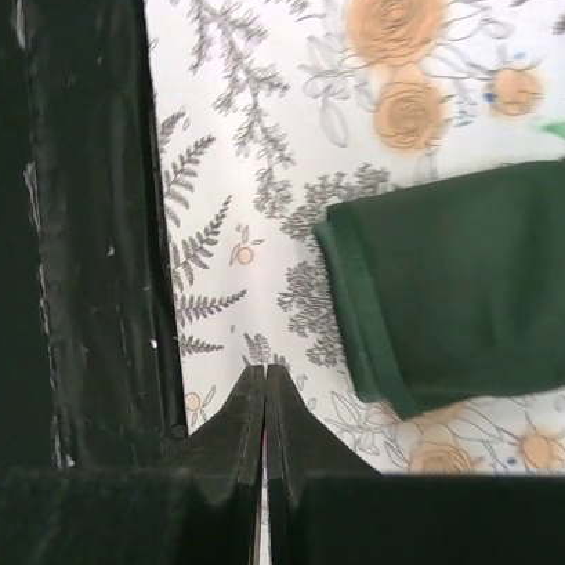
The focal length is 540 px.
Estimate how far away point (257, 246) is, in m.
0.242
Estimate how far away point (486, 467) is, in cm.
21.4
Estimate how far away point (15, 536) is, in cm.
3.1
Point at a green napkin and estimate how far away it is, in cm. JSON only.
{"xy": [536, 275], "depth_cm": 18.0}
